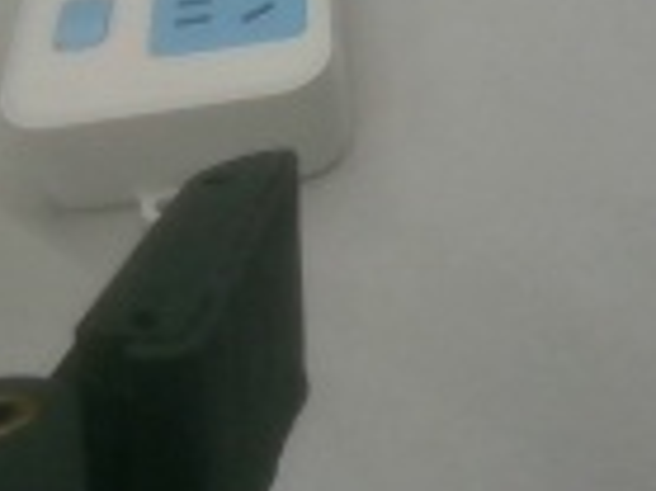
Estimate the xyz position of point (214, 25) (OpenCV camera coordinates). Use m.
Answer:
(-0.024, -0.048, 0.224)

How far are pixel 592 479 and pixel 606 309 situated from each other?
3.6 cm

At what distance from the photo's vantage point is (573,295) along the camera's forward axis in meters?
0.205

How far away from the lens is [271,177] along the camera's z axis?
0.095 m

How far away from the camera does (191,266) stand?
8.2 centimetres

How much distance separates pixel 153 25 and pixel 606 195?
0.347 feet

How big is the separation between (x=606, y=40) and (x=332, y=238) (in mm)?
86

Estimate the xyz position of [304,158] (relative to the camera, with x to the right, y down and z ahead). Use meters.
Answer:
(-0.004, -0.019, 0.226)

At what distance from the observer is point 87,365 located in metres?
0.074

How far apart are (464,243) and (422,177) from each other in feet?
0.068

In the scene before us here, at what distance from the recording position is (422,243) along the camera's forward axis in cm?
21.9

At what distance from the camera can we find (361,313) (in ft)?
0.692

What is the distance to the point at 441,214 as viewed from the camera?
223 millimetres

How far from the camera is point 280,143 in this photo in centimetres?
22.1

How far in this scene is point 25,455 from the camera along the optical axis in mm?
67

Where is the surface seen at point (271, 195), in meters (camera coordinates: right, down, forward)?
(-0.005, -0.005, 0.093)
